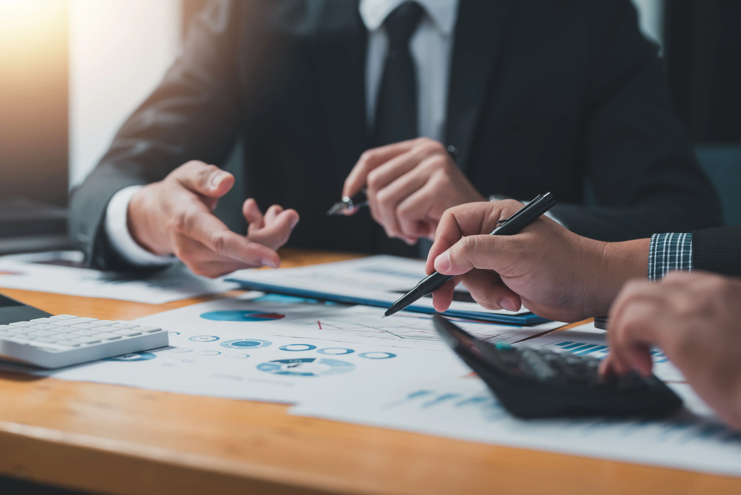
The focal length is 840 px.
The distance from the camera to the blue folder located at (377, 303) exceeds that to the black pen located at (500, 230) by 9 centimeters.
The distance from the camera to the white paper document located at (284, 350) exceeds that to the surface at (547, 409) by 12 centimeters.
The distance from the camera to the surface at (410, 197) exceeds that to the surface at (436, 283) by 20 centimeters.
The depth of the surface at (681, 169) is 99 centimeters.
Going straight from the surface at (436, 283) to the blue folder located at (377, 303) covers 9 centimeters.
